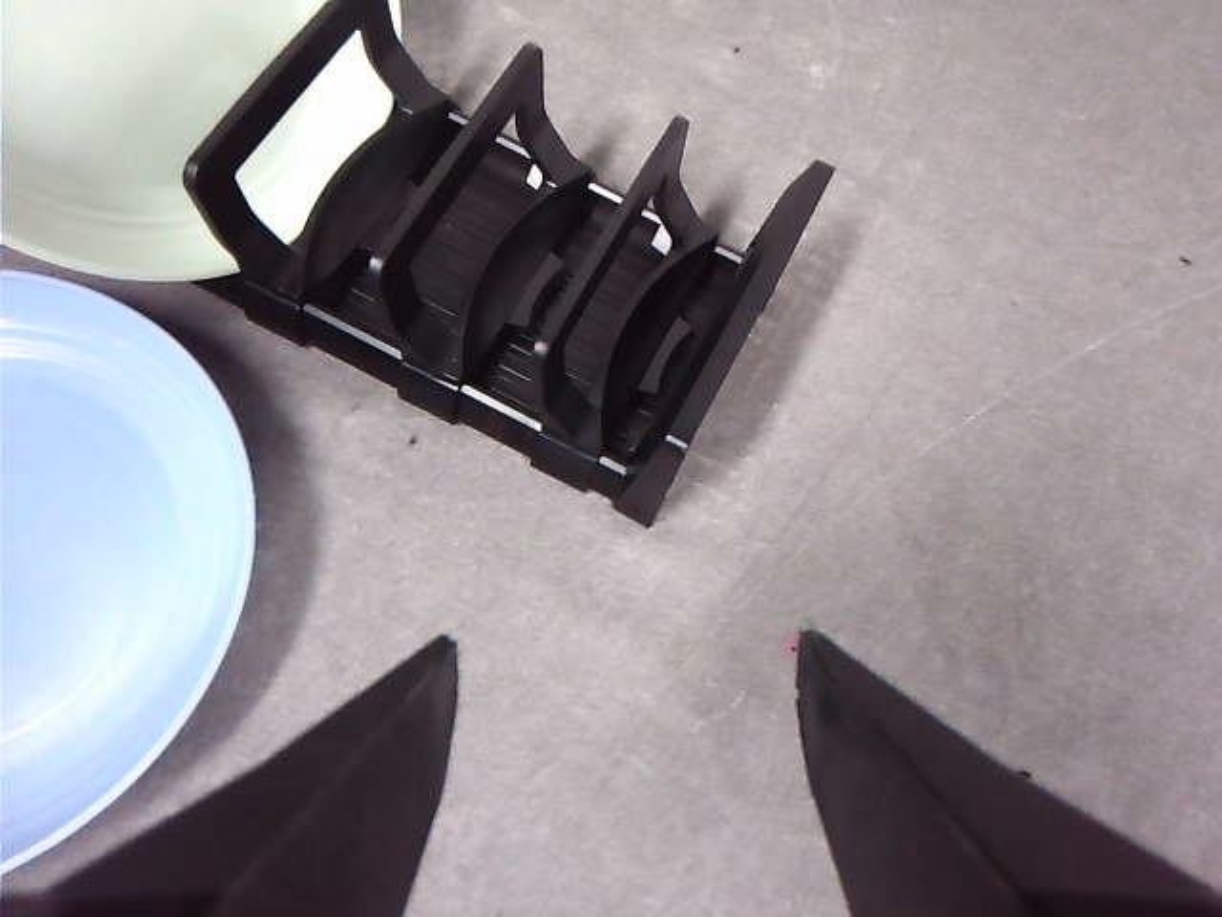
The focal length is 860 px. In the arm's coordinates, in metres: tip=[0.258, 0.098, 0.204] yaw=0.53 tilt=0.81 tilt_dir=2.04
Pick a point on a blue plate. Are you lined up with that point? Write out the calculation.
Blue plate: at (128, 497)
Where the gripper would land if it went straight down: (591, 776)
Offset right in the image ~ -0.160 m
Offset up in the image ~ 0.085 m
Image right, in the arm's axes = (cos(yaw), sin(yaw)) = (cos(0.53), sin(0.53)) = (0.863, 0.506)
Image up, in the arm's axes = (-sin(yaw), cos(yaw)) = (-0.506, 0.863)
Move = offset right * image right + offset up * image up = -0.160 * (0.863, 0.506) + 0.085 * (-0.506, 0.863) = (-0.181, -0.008) m
Goal = tip + move = (0.258, 0.098) + (-0.181, -0.008) = (0.077, 0.090) m
Distance to move = sqrt((-0.181)**2 + (-0.008)**2) = 0.181 m
Lined up (within 0.02 m)? 0.181 >= 0.02, so no
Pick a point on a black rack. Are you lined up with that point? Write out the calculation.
Black rack: at (558, 314)
Where the gripper would land if it went straight down: (591, 776)
Offset right in the image ~ -0.016 m
Offset up in the image ~ 0.124 m
Image right, in the arm's axes = (cos(yaw), sin(yaw)) = (cos(0.53), sin(0.53)) = (0.863, 0.506)
Image up, in the arm's axes = (-sin(yaw), cos(yaw)) = (-0.506, 0.863)
Move = offset right * image right + offset up * image up = -0.016 * (0.863, 0.506) + 0.124 * (-0.506, 0.863) = (-0.077, 0.099) m
Goal = tip + move = (0.258, 0.098) + (-0.077, 0.099) = (0.181, 0.197) m
Distance to move = sqrt((-0.077)**2 + 0.099**2) = 0.125 m
Lined up (within 0.02 m)? 0.125 >= 0.02, so no
